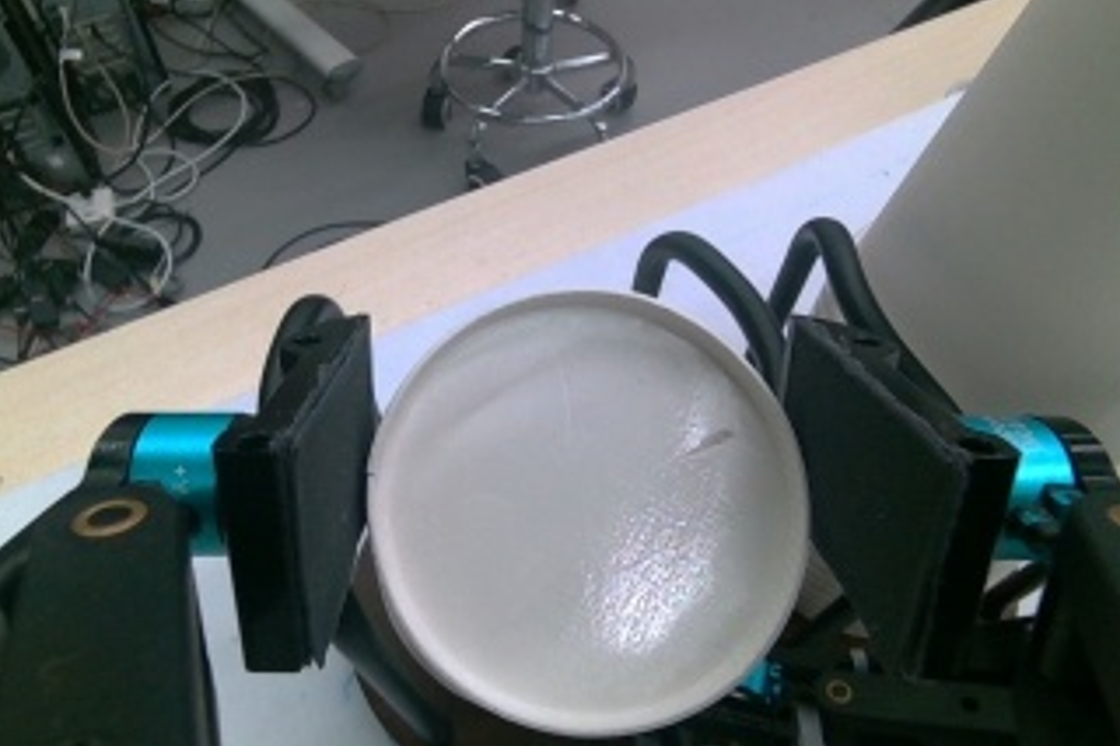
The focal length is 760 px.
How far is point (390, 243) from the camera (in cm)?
35.8
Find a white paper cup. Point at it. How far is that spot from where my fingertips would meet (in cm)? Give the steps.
Where the fingertips would meet: at (576, 413), depth ≈ 11.4 cm
White paper cup: at (593, 509), depth ≈ 9.3 cm
Ahead = object depth − fingertip depth = 9.3 − 11.4 = -2.1 cm
Right of the fingertips ≈ 0.0 cm
Down from the fingertips ≈ 1.0 cm
Distance = √(ahead² + right² + down²) = √((-2.1)² + 0.0² + 1.0²) = 2.3 cm
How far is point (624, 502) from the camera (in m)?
0.09
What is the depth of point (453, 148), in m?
1.35
